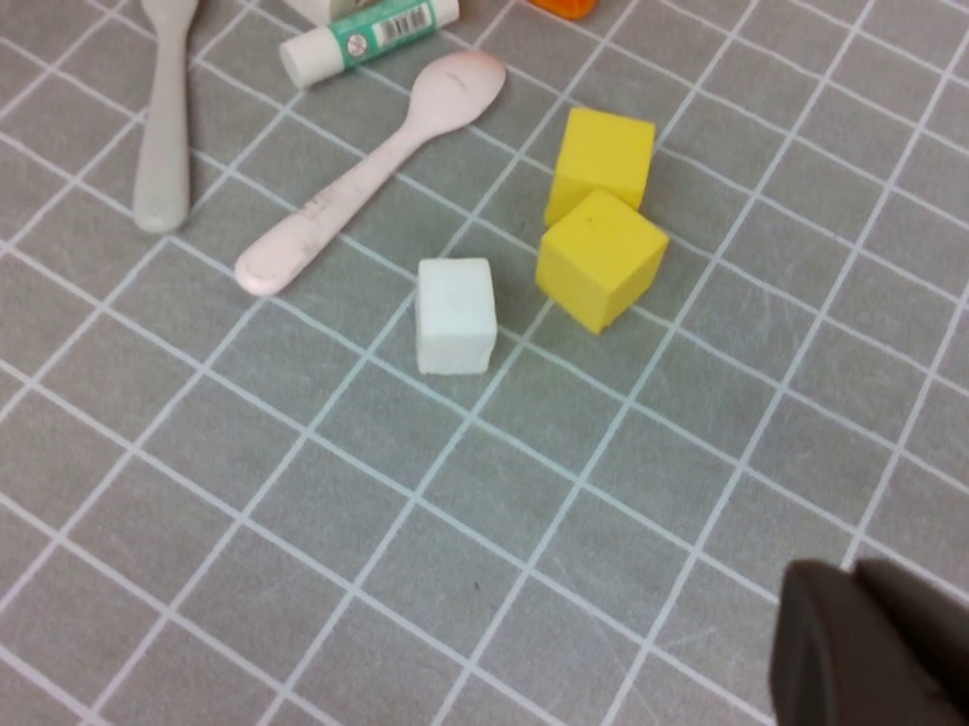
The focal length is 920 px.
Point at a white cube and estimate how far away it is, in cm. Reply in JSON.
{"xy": [458, 315], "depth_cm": 33.5}
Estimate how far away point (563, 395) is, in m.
0.365
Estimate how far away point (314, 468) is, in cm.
34.6
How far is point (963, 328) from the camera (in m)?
0.395
